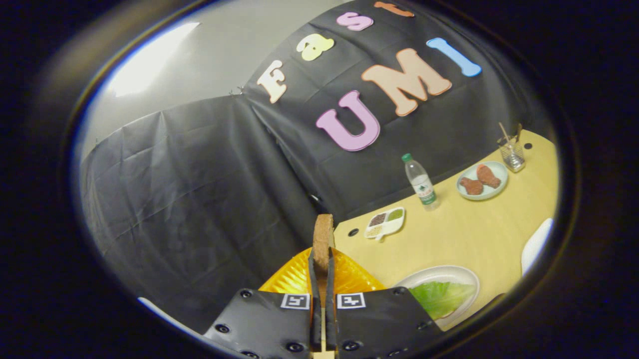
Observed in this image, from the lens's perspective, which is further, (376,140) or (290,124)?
(290,124)

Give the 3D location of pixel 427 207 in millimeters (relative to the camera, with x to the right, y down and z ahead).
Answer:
(373, 87, 499)

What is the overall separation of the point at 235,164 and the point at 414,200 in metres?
0.90

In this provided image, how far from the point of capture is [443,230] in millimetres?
369

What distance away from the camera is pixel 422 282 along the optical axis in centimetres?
24.1

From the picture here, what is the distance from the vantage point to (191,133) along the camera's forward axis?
0.67 metres

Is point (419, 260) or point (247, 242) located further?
point (247, 242)

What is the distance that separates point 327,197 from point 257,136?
0.64 m

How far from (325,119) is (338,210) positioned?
64.2 cm

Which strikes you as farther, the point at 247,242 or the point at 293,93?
the point at 293,93

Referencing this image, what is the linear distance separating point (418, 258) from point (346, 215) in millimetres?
691

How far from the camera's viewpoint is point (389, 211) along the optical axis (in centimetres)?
66.1

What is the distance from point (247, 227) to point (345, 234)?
45.3 centimetres

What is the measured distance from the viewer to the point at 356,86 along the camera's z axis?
69.3 centimetres

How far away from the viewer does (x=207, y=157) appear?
2.224 feet

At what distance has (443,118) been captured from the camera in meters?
0.56

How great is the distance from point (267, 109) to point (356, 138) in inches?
27.10

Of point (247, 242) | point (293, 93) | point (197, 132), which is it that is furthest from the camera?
point (293, 93)

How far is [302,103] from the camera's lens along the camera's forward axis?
893 mm

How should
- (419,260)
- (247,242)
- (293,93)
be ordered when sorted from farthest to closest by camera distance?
(293,93) > (247,242) > (419,260)

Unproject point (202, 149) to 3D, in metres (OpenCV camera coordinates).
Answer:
(-0.642, -0.221, 0.675)

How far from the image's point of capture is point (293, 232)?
2.707ft

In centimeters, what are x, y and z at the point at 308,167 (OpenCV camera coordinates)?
(-9.5, -13.4, 101.1)
